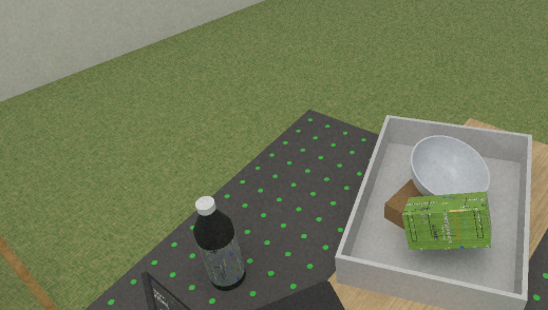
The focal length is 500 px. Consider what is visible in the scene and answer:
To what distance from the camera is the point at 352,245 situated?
909mm

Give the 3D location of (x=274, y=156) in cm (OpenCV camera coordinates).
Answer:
(0.2, 0.4, 114.8)

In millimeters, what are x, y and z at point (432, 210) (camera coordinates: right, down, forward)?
(260, 91, 799)

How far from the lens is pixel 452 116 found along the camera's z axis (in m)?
2.125

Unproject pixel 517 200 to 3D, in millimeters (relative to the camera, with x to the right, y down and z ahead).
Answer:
(481, 91, 951)

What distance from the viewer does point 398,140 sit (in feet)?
3.655

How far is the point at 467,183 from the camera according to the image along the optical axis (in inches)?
36.57

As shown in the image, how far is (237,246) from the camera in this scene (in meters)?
0.852

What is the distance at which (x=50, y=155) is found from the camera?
2267 mm

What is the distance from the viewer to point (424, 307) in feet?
2.666

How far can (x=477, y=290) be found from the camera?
74.3 cm

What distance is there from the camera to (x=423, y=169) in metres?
0.951
